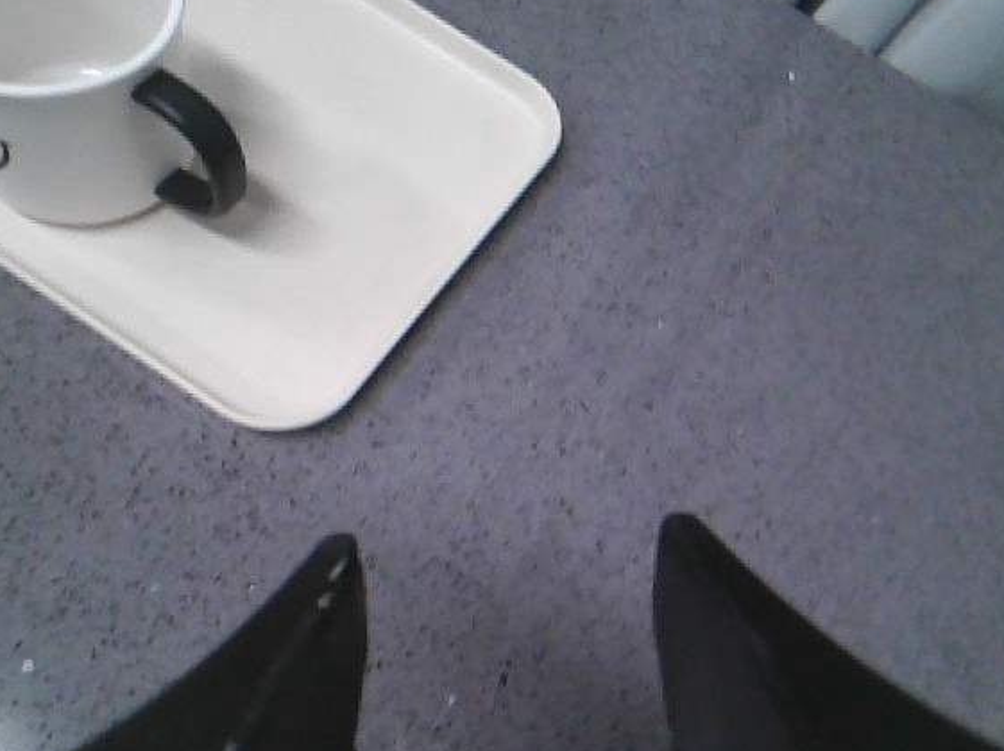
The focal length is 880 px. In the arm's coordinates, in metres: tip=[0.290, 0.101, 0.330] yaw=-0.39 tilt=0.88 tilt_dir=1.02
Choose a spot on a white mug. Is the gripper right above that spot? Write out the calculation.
White mug: at (61, 102)
Where the gripper would land: (407, 746)
Offset right in the image: about -0.124 m
Offset up in the image: about 0.180 m
Image right, in the arm's axes = (cos(yaw), sin(yaw)) = (cos(-0.39), sin(-0.39)) = (0.925, -0.380)
Image up, in the arm's axes = (-sin(yaw), cos(yaw)) = (0.380, 0.925)
Move = offset right * image right + offset up * image up = -0.124 * (0.925, -0.380) + 0.180 * (0.380, 0.925) = (-0.046, 0.214) m
Goal = tip + move = (0.290, 0.101) + (-0.046, 0.214) = (0.244, 0.315) m
Length of the move = sqrt((-0.046)^2 + 0.214^2) = 0.219 m
Lined up (within 0.02 m)? 0.219 >= 0.02, so no
